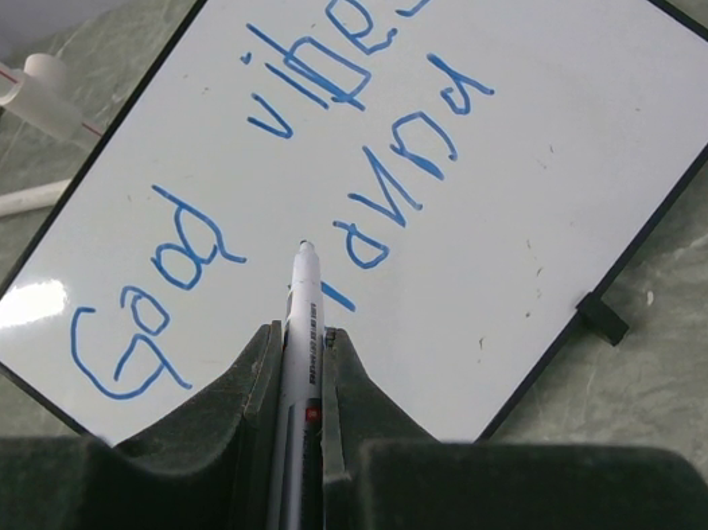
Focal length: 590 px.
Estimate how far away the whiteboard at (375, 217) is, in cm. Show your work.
Actual size ≈ 29.5 cm
Opposite edges: (156, 63), (555, 344)
Size in pixels = sqrt((555 - 156)^2 + (344 - 63)^2) = 488 px
Distance from the camera = focal length * actual size / size in pixels = 590 * 29.5 / 488 = 35.7 cm
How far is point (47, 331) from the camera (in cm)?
37.1
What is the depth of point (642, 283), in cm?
35.8
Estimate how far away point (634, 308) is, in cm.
35.6
